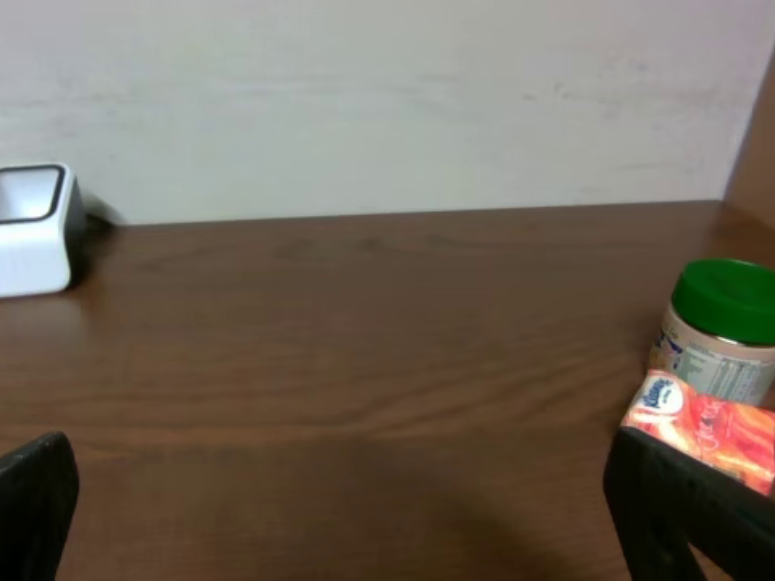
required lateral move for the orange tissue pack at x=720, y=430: Right.
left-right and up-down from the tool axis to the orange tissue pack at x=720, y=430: 21.8 cm right, 12.4 cm down.
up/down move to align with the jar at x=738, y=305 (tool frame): 6.4 cm down.
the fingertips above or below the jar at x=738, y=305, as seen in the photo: Below.
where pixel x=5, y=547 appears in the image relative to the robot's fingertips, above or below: Below.
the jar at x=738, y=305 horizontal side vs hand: Right.
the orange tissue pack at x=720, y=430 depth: 29.4 cm.
